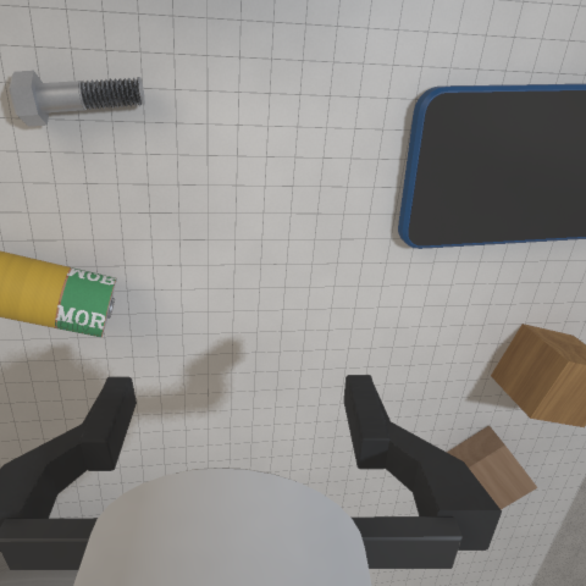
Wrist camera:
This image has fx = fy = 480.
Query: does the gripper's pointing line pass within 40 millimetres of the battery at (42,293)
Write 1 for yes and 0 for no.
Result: 0
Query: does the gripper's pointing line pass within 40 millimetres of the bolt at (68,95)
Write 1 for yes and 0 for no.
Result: 0
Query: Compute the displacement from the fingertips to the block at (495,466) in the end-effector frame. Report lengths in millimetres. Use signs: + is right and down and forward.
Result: 143, 116, 66
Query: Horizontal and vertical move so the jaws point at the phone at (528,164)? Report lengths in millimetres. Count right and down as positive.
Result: 121, -56
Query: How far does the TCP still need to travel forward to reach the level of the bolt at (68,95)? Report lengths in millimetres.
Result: 51
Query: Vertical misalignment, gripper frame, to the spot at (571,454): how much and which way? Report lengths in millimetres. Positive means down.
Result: 135
